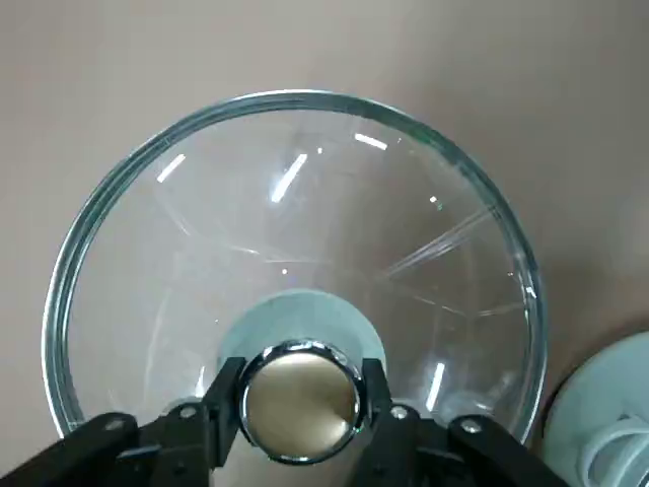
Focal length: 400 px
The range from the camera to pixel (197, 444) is 3.5 in.
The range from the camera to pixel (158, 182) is 7.2 in.
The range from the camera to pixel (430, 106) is 14.5 in.
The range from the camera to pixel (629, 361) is 14.2 in.
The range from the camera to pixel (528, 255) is 6.6 in.
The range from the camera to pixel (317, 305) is 5.6 in.
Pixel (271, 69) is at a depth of 14.6 in.
